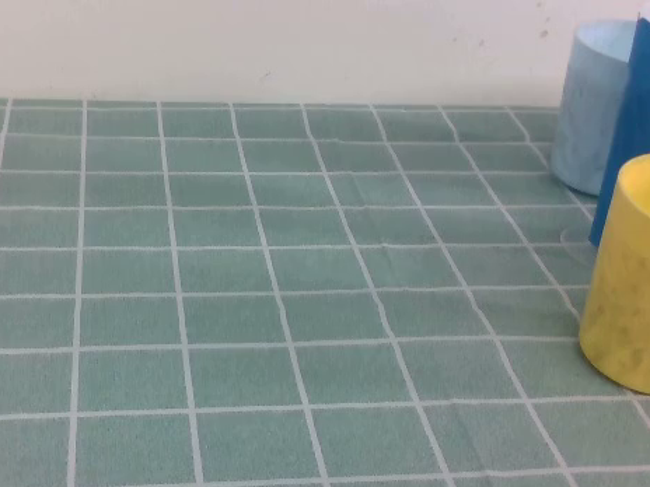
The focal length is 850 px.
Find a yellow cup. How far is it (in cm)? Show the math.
Position in the image: (636, 294)
Endpoints: (629, 160), (629, 388)
Apparent size = 388 - 160 = 228 px
Real size ≈ 10.5 cm
Depth = focal length * real size / apparent size = 850 * 10.5 / 228 = 39.1 cm
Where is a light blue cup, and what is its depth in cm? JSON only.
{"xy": [590, 109], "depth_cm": 51.4}
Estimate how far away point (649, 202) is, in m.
0.404
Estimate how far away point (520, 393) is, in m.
0.394
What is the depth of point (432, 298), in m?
0.450
